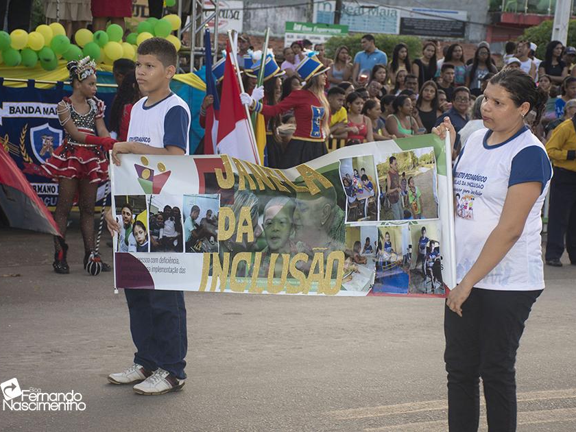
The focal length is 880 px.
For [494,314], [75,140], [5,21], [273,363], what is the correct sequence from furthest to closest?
[5,21] > [75,140] > [273,363] > [494,314]

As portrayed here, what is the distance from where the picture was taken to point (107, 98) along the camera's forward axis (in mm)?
11168

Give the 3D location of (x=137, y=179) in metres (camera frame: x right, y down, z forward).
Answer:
(-0.85, -0.21, 4.95)

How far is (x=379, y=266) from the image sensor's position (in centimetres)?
445

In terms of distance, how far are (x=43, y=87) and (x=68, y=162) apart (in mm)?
2767

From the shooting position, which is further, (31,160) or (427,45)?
(427,45)

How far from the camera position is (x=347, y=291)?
4584mm

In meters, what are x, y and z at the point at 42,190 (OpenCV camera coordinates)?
(-3.03, -0.32, 10.88)

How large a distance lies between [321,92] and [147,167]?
670cm

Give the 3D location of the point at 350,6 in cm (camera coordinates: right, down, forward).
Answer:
(348, -1161, 4876)

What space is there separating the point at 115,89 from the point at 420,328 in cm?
577

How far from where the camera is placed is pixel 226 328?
685 centimetres

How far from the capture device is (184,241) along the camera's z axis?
484 cm

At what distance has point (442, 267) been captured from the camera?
4.14 m

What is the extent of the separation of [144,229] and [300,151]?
264 inches

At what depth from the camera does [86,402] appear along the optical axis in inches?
195

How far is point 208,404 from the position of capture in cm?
500

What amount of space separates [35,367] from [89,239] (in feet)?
10.9

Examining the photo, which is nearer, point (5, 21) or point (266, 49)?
point (266, 49)

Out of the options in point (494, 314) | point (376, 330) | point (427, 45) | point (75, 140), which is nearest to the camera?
point (494, 314)

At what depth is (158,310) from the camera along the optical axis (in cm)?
500

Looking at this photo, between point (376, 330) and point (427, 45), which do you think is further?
point (427, 45)

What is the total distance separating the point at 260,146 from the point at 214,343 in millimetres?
5090
